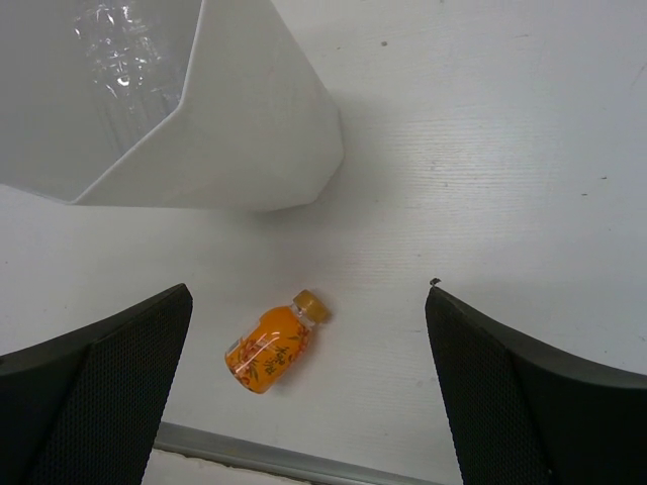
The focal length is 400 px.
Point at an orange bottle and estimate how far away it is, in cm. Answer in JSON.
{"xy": [264, 354], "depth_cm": 41.5}
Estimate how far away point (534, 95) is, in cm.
38.9
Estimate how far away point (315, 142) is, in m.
0.37
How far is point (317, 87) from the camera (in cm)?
35.9
